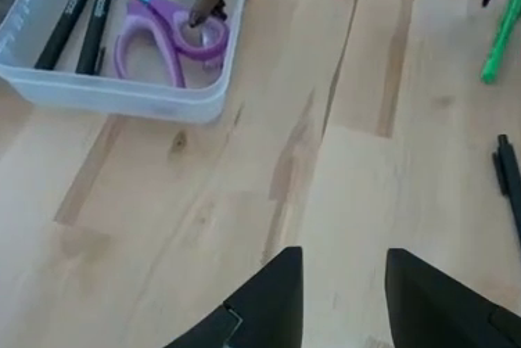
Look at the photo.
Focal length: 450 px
Q1. Which way should I push the purple-handled scissors at <157, 17> to get it closer to the black pen at <505, 155>: right or left, from the camera's view?
A1. Right

Q2. If the image gets a direction arrow showing which way the black pen at <505, 155> must move to reach the gripper, does it point right or left?
A2. Left

Q3. Would shifting the gripper slightly leftward, as seen by the camera, bring it nearer to the purple-handled scissors at <157, 17>?
A3. Yes

